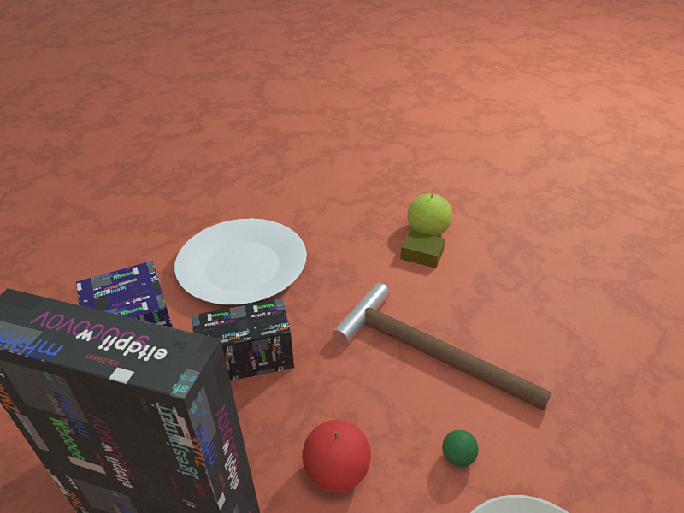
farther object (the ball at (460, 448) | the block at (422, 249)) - the block
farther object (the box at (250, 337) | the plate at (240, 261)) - the plate
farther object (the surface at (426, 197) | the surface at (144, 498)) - the surface at (426, 197)
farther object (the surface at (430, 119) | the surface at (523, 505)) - the surface at (430, 119)
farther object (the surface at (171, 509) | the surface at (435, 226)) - the surface at (435, 226)
